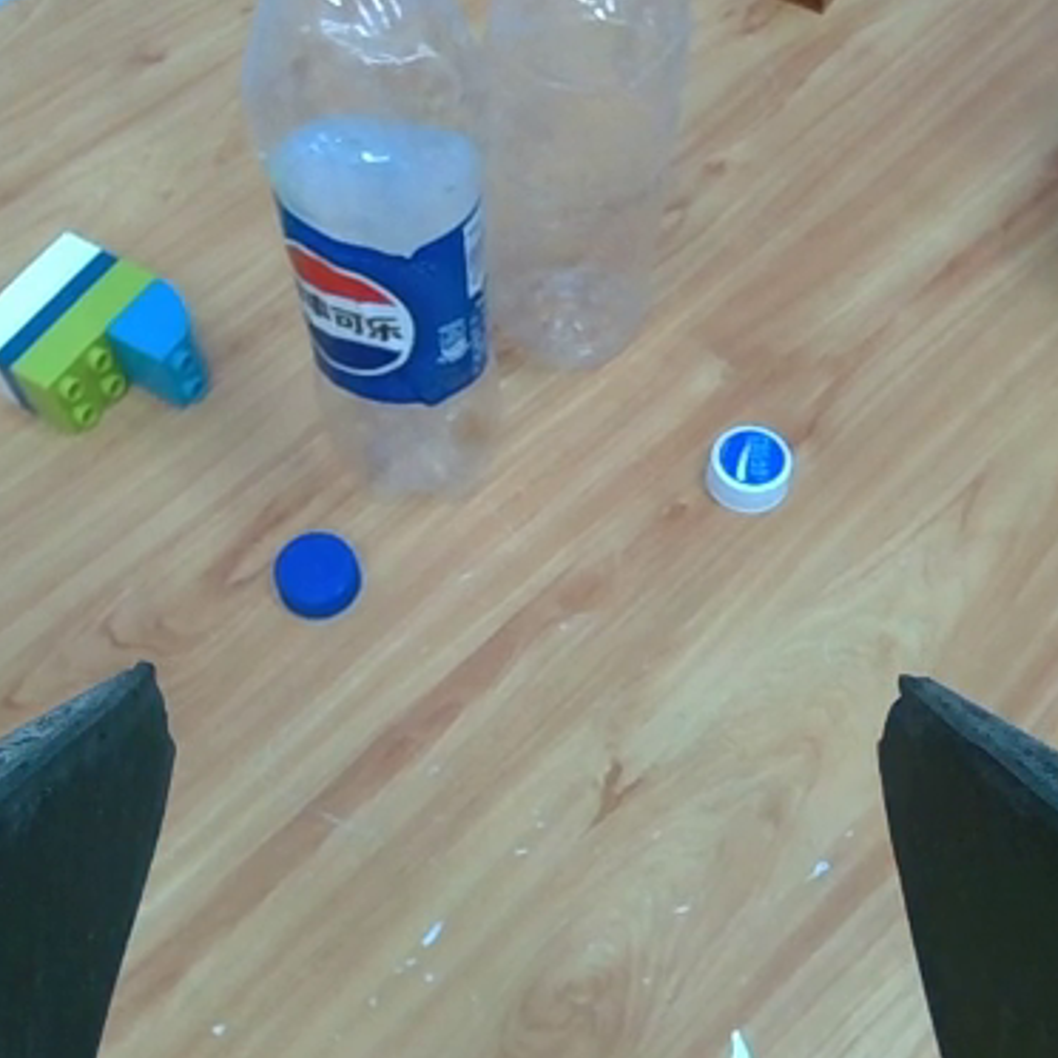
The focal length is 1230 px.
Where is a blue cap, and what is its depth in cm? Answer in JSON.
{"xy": [317, 575], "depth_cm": 43.6}
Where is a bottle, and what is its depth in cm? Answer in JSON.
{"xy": [359, 41], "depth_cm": 29.8}
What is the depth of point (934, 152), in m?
0.552
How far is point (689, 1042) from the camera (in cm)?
37.0
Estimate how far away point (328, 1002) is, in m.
0.377
